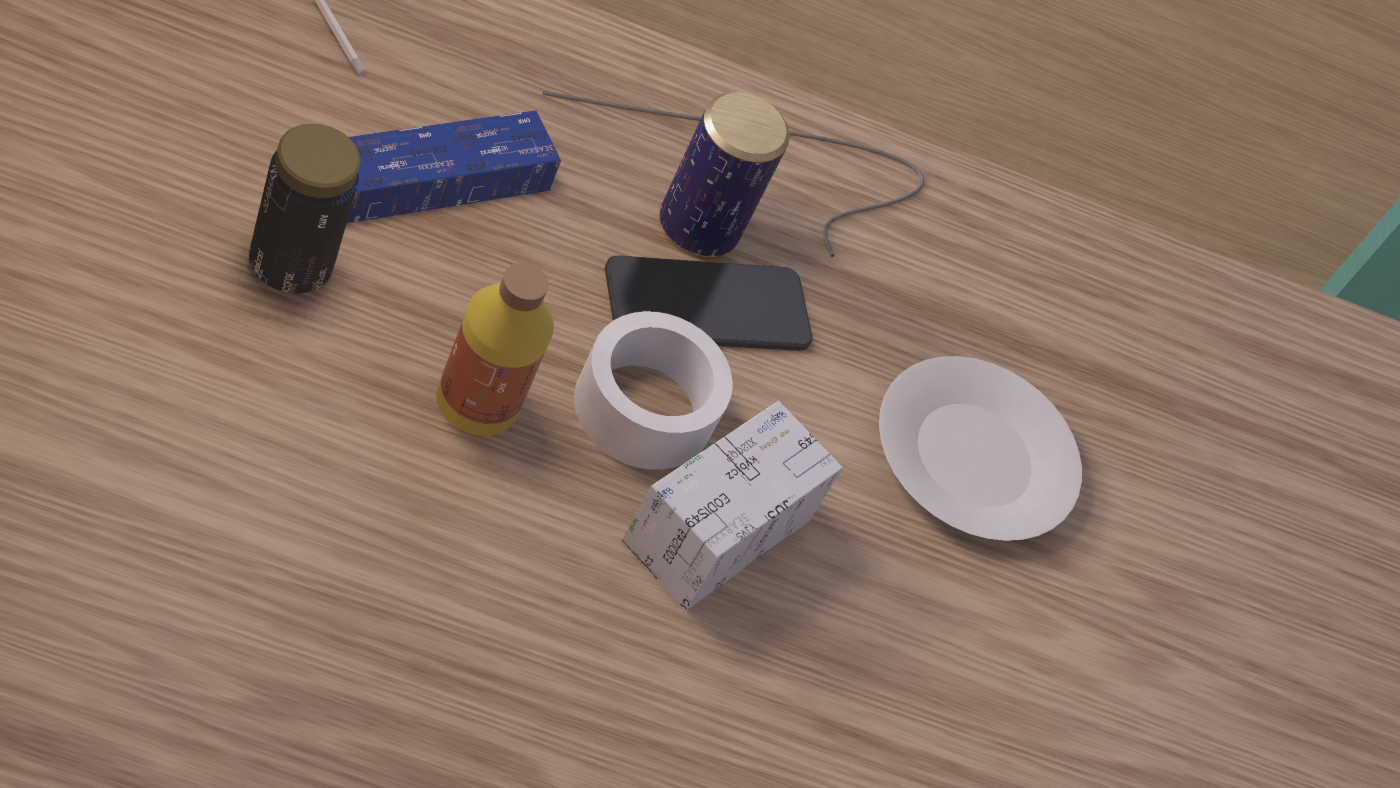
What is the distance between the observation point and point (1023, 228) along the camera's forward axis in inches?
73.38

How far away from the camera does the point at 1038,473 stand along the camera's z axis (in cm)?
171.1

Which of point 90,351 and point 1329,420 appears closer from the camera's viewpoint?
point 90,351

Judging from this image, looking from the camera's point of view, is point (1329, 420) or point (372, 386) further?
point (1329, 420)

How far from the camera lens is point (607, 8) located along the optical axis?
318.4cm

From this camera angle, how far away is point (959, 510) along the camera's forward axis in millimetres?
1662

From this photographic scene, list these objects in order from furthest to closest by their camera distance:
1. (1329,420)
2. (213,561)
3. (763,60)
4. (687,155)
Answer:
(763,60) > (1329,420) > (687,155) > (213,561)

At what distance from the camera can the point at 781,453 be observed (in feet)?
5.126

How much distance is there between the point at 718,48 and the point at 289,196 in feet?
5.737

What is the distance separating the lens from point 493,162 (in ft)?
5.513

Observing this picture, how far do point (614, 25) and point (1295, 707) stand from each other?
75.3 cm

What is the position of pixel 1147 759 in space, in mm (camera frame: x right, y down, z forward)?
(314, 256, 1601)

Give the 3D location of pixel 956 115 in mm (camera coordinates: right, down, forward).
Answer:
(368, -400, 3277)

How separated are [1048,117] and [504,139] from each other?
177.6 cm

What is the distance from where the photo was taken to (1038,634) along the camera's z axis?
5.362ft

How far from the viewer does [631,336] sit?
5.327 ft

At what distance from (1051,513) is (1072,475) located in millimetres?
42
